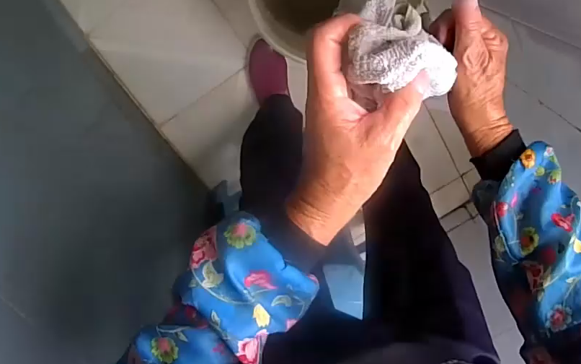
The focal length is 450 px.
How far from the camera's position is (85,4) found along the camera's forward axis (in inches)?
34.66

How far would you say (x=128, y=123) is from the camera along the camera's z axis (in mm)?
934

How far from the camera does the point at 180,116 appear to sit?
1058 mm

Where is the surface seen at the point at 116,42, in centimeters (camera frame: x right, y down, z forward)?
(-41.0, -31.3, 94.1)

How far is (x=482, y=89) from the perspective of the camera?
0.341 m

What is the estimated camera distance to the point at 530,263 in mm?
330

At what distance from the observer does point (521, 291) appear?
1.129ft

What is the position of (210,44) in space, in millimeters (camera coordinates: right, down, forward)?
(-187, -309, 978)

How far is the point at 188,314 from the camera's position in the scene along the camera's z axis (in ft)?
1.008

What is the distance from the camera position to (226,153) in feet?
3.622

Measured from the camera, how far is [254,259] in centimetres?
28.5
